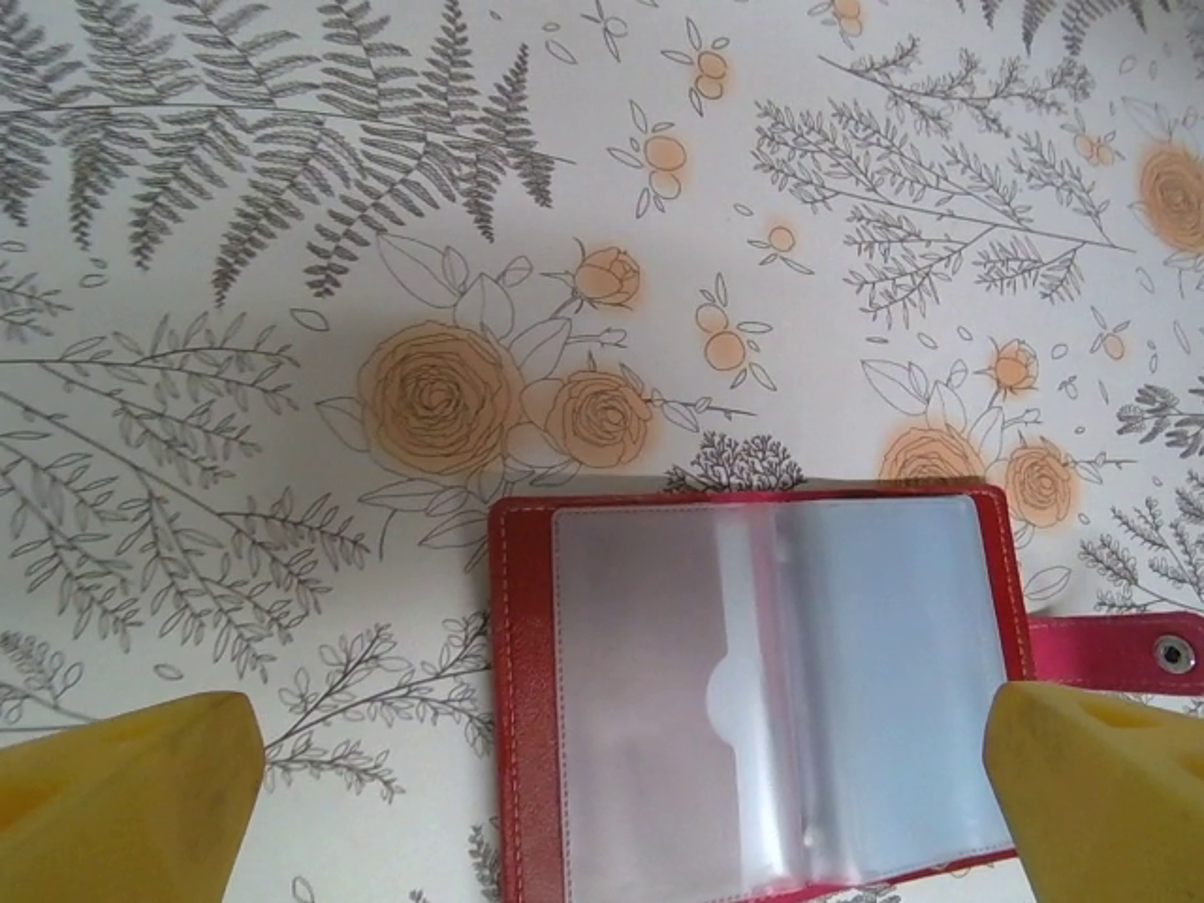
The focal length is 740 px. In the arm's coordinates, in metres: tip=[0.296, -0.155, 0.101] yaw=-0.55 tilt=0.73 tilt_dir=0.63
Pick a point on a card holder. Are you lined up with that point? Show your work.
Card holder: pixel (753, 697)
Going straight down, the gripper lands at: (509, 676)
Offset right in the picture: about 0.066 m
Offset up in the picture: about -0.008 m
Picture right, in the arm's axes = (cos(yaw), sin(yaw)) = (cos(-0.55), sin(-0.55)) = (0.853, -0.523)
Picture up, in the arm's axes = (-sin(yaw), cos(yaw)) = (0.523, 0.853)
Move = offset right * picture right + offset up * picture up = 0.066 * (0.853, -0.523) + (-0.008) * (0.523, 0.853) = (0.052, -0.041) m
Goal = tip + move = (0.296, -0.155) + (0.052, -0.041) = (0.348, -0.196) m
Distance to move = sqrt(0.052^2 + (-0.041)^2) = 0.066 m
Lined up (within 0.02 m)? 0.066 >= 0.02, so no
